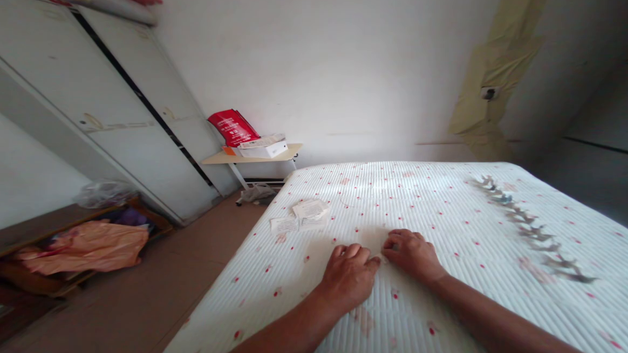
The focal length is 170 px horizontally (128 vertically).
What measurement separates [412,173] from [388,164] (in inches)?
4.77

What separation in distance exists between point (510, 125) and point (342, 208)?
1.37 meters

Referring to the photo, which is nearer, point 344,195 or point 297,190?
point 344,195

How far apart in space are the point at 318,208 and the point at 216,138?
1.65 metres

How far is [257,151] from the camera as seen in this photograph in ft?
4.09

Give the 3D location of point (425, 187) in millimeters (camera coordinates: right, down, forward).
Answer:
(359, 49, 529)

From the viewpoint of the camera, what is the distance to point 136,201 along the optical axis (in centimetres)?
129.7

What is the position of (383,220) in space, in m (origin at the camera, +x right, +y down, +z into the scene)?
(0.183, 0.153, 0.437)

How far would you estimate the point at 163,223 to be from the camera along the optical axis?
1435mm

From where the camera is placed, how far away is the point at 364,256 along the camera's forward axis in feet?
1.02

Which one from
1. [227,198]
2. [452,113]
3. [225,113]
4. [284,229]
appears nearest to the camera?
[284,229]

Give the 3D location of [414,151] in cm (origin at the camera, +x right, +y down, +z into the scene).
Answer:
(77.0, -25.3, 125.7)

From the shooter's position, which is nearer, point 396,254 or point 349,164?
point 396,254

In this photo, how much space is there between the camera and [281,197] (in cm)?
61.5

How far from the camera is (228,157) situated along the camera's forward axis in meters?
1.60

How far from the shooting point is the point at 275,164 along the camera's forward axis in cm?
180.3

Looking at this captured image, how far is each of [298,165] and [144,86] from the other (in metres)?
1.24

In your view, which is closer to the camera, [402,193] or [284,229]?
[284,229]

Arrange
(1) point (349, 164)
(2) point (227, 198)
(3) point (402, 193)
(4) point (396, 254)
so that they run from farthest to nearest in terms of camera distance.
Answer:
(2) point (227, 198)
(1) point (349, 164)
(3) point (402, 193)
(4) point (396, 254)

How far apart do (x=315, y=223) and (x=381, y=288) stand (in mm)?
225

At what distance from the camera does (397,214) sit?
447mm

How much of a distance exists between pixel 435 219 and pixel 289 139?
4.238ft

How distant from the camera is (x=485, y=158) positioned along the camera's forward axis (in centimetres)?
115.3
